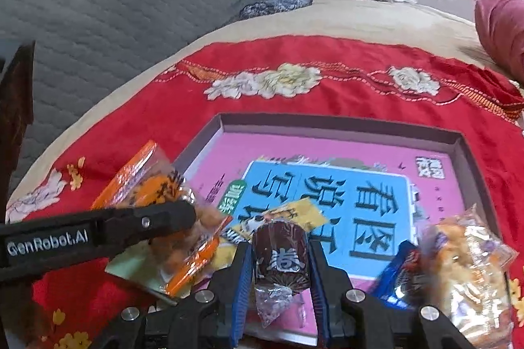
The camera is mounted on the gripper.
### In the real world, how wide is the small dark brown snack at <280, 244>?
about 0.023 m

